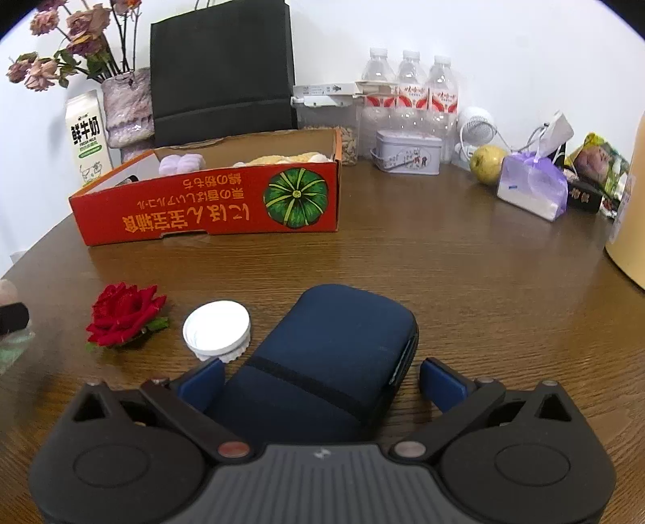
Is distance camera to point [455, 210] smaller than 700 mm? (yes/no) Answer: yes
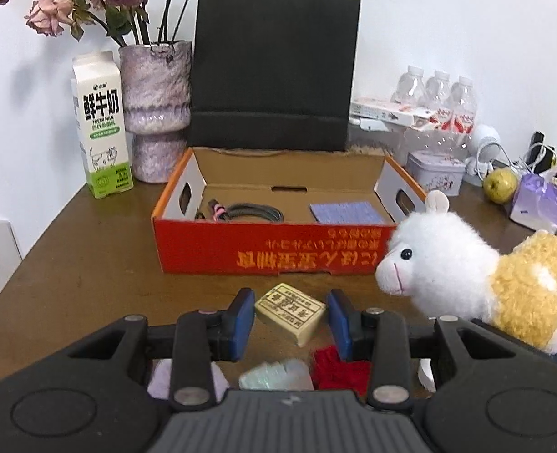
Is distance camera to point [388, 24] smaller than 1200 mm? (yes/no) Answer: yes
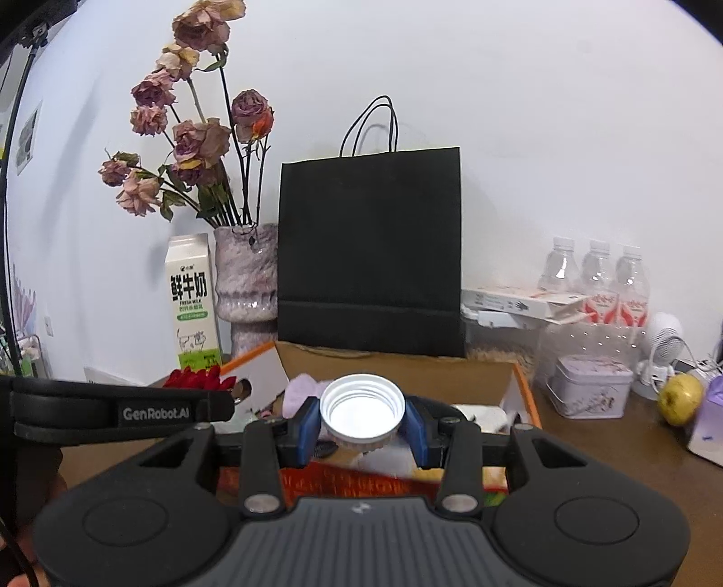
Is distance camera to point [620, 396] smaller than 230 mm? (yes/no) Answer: no
